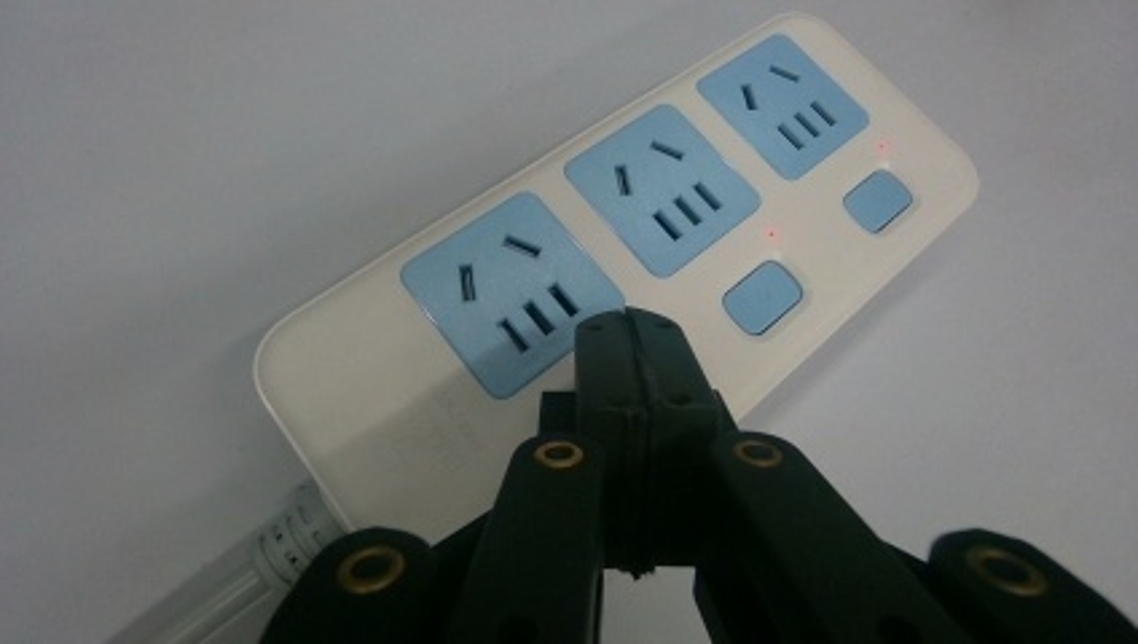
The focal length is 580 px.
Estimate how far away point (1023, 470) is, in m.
0.150
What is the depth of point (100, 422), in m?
0.126
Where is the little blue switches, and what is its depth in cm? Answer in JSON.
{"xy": [763, 296], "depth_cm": 12.4}
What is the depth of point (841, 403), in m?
0.150
